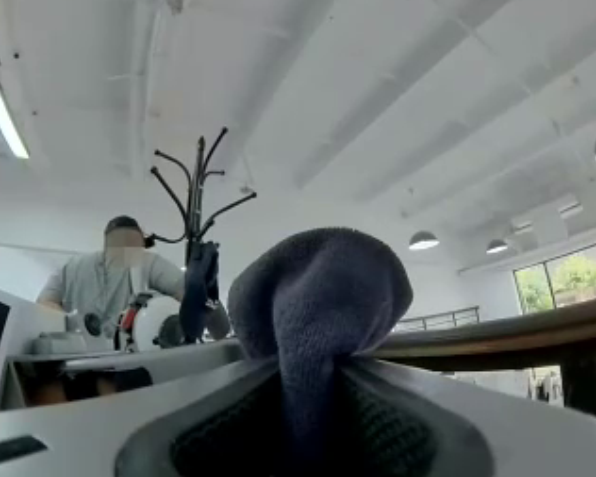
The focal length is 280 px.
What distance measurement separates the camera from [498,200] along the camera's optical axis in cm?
673.5

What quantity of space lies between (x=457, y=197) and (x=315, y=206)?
3.454 meters

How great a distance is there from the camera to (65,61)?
258.1cm

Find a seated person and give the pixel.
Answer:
(121,264)

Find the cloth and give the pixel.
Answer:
(314, 295)

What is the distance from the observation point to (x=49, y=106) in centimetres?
311.9

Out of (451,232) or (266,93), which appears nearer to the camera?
(266,93)

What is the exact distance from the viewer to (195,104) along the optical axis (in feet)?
12.404

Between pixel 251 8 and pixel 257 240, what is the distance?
4.114 m

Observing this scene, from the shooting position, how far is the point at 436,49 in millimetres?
3119

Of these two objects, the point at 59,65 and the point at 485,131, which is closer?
the point at 59,65

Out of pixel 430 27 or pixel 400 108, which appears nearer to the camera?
pixel 430 27

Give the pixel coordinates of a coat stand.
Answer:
(193, 198)

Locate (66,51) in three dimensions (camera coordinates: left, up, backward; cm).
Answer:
(281.1, 218.3, -247.6)

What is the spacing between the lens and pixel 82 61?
2655 mm

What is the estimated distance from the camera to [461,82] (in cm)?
364.5

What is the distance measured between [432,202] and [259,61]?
17.131ft

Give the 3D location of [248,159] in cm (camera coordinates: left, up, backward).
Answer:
(95.8, 150.0, -526.1)

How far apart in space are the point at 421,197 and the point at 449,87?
10.691 ft

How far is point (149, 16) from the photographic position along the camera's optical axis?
2.228 meters
